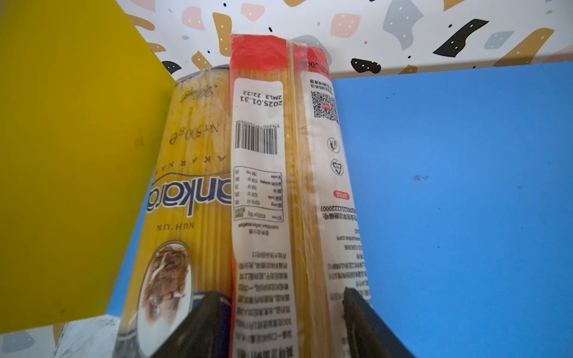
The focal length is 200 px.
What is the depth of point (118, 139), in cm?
15.1
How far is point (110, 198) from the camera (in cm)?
14.6
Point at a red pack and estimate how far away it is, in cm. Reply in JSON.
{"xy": [263, 186], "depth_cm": 11.4}
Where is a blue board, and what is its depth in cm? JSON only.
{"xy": [449, 186], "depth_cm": 13.3}
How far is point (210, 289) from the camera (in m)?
0.109
